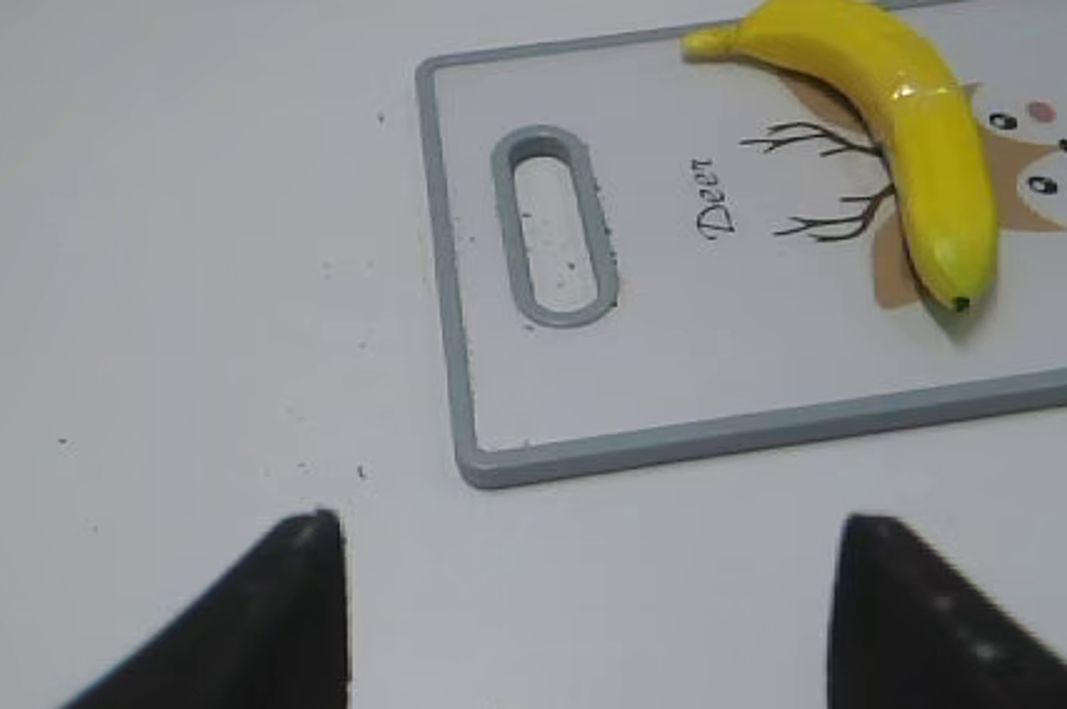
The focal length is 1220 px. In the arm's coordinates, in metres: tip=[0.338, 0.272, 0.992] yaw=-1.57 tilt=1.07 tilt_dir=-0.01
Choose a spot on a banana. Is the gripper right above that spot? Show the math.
Banana: at (848, 43)
Spot straight below the gripper: below the picture
Offset right in the picture ≈ 0.116 m
Offset up in the picture ≈ 0.353 m
Picture right, in the arm's axes = (cos(yaw), sin(yaw)) = (cos(-1.57), sin(-1.57)) = (0.001, -1.000)
Picture up, in the arm's axes = (-sin(yaw), cos(yaw)) = (1.000, 0.001)
Move = offset right · picture right + offset up · picture up = 0.116 · (0.001, -1.000) + 0.353 · (1.000, 0.001) = (0.353, -0.116) m
New position = tip + move = (0.338, 0.272) + (0.353, -0.116) = (0.691, 0.156) m
Distance to move = √(0.353² + (-0.116)²) = 0.372 m
Lined up (within 0.02 m)? 0.372 ≥ 0.02, so no
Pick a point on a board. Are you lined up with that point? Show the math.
Board: at (670, 260)
Spot straight below the gripper: below the picture
Offset right in the picture ≈ 0.042 m
Offset up in the picture ≈ 0.261 m
Picture right, in the arm's axes = (cos(yaw), sin(yaw)) = (cos(-1.57), sin(-1.57)) = (0.001, -1.000)
Picture up, in the arm's axes = (-sin(yaw), cos(yaw)) = (1.000, 0.001)
Move = offset right · picture right + offset up · picture up = 0.042 · (0.001, -1.000) + 0.261 · (1.000, 0.001) = (0.261, -0.042) m
New position = tip + move = (0.338, 0.272) + (0.261, -0.042) = (0.599, 0.230) m
Distance to move = √(0.261² + (-0.042)²) = 0.264 m
Lined up (within 0.02 m)? 0.264 ≥ 0.02, so no
